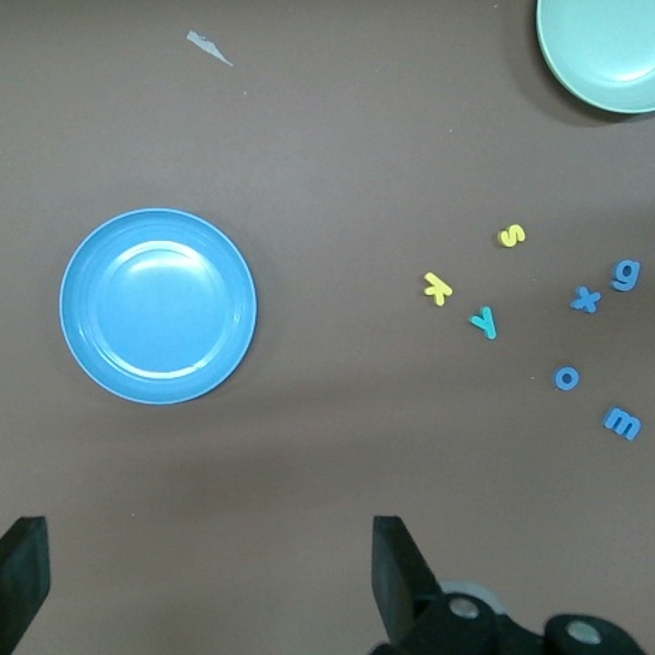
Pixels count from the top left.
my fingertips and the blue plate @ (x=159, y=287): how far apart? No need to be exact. About 42 centimeters from the blue plate @ (x=159, y=287).
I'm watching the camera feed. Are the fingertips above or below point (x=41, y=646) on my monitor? In the 2D image, the fingertips are above point (x=41, y=646).
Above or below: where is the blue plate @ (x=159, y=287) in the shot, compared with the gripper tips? The blue plate @ (x=159, y=287) appears above the gripper tips in the shot.
